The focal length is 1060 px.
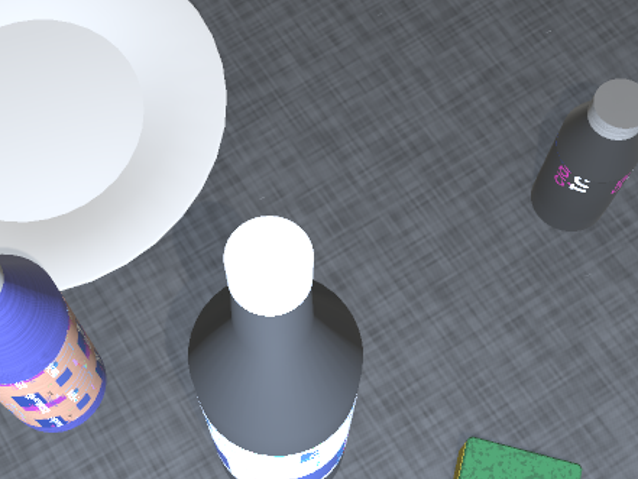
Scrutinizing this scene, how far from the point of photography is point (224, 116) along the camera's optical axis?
27.29 inches

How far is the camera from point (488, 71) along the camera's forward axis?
0.729 m

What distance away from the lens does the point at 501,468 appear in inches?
23.31

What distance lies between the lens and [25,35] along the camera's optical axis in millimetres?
730

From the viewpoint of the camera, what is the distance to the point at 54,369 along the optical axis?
535 millimetres

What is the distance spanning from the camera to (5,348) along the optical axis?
49.2 centimetres

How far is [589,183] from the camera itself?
0.621 meters

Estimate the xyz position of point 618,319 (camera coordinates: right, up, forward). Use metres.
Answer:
(0.180, -0.049, 0.664)

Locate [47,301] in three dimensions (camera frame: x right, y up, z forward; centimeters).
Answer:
(-13.3, -3.0, 50.7)

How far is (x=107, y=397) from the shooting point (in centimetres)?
63.8

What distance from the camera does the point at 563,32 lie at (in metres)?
0.741
